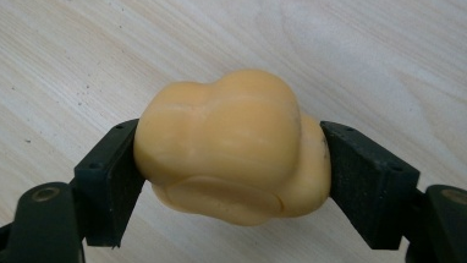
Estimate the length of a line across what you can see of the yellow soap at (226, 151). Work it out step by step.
True size: about 6.1 cm
Edges: (139, 168), (322, 133)
Size in pixels = sqrt((322 - 139)^2 + (168 - 133)^2) = 186 px
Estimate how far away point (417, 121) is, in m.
0.135
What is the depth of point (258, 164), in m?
0.068
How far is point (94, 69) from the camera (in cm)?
16.7
